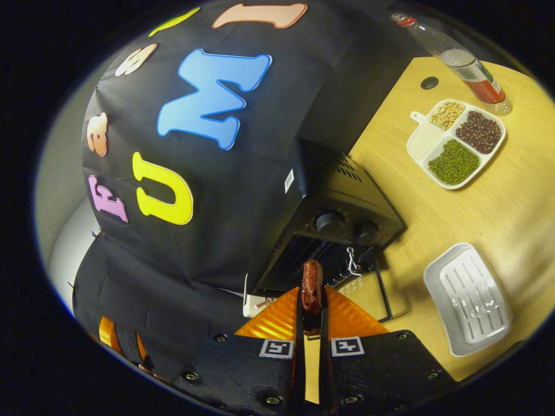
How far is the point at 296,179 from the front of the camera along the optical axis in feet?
0.792

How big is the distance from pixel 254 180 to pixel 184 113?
1.093 ft

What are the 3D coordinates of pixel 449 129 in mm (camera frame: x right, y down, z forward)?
(264, -151, 168)

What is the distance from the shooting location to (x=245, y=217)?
0.648 metres

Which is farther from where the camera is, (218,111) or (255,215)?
(255,215)

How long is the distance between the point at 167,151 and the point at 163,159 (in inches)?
1.34

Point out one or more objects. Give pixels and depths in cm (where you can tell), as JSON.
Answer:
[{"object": "ridged tray", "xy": [469, 299]}, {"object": "divided dish", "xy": [455, 143], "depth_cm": 16.1}, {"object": "bottle", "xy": [472, 69]}, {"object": "sausage", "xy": [311, 286], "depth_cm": 10.5}]

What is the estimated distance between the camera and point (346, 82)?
346mm

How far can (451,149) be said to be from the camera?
17.1 centimetres

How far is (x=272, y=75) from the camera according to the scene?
35.6 centimetres

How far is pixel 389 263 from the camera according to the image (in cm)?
26.2

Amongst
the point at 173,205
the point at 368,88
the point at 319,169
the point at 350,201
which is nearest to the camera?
the point at 350,201

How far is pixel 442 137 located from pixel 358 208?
21.3 centimetres

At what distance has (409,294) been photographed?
19.8cm

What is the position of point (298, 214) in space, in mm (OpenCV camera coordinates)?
(24, 8, 215)

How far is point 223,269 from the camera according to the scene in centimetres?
82.0

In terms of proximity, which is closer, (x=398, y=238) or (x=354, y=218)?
(x=354, y=218)

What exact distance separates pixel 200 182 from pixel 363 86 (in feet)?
1.912
